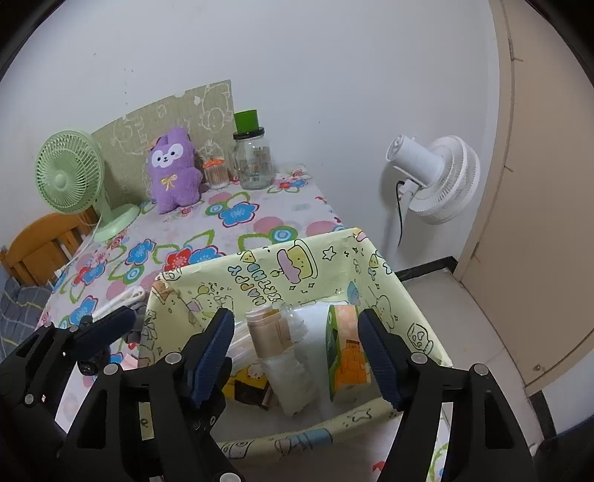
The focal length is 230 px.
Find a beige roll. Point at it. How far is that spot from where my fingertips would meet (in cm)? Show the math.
Where the fingertips would meet: pixel (297, 317), depth ≈ 12.9 cm
Beige roll: pixel (273, 335), depth ≈ 15.9 cm
Ahead = object depth - fingertip depth = 15.9 - 12.9 = 3.0 cm
Right of the fingertips ≈ -1.7 cm
Down from the fingertips ≈ 2.3 cm
Straight-line distance = √(ahead² + right² + down²) = √(3.0² + (-1.7)² + 2.3²) = 4.1 cm
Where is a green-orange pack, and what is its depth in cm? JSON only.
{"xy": [347, 356], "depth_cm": 14.8}
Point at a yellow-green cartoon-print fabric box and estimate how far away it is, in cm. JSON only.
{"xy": [278, 270], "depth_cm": 20.4}
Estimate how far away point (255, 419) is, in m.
0.16
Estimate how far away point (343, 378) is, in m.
0.14
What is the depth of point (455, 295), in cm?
103.2
